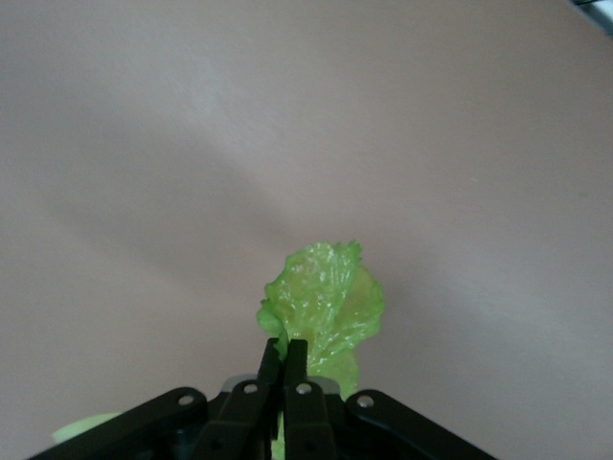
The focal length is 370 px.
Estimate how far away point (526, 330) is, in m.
0.367
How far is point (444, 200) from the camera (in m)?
0.350
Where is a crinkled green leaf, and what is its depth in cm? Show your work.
Pixel: (327, 307)
Edges: (281, 274), (373, 336)
Size in pixels = sqrt((373 - 281)^2 + (336 - 274)^2) = 111 px
True size ≈ 5.5 cm
Distance from the camera = focal length * true size / size in pixels = 370 * 5.5 / 111 = 18.3 cm
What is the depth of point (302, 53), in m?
0.332
